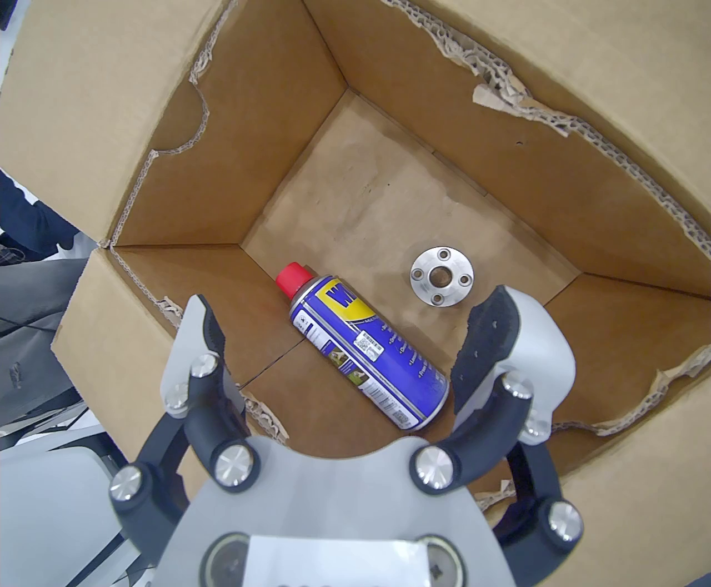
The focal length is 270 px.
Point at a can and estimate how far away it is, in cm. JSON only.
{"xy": [369, 347], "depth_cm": 23.8}
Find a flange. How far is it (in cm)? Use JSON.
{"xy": [442, 276], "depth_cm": 25.0}
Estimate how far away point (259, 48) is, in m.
0.168
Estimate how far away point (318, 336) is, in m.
0.249
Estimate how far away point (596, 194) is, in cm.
12.3
